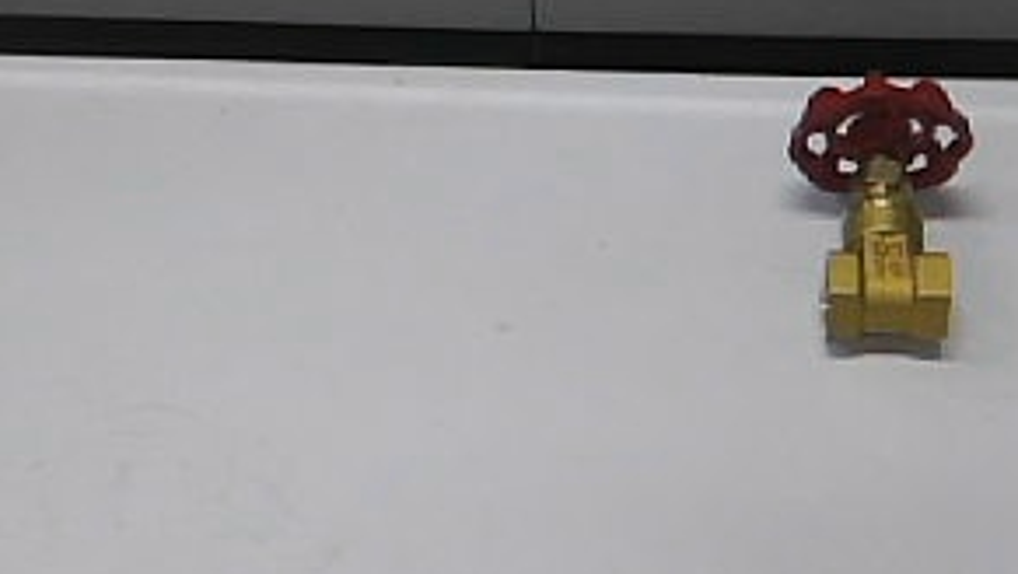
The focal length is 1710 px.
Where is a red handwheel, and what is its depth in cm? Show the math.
Position in the image: (907, 120)
Edges: (791, 135), (966, 128)
Apparent size = √((966 - 791)² + (135 - 128)²) = 175 px
Actual size ≈ 5.0 cm
Distance = focal length · actual size / apparent size = 1710 · 5.0 / 175 = 48.9 cm
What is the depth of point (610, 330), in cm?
47.7
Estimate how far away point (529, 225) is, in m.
0.504
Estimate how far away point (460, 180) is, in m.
0.516
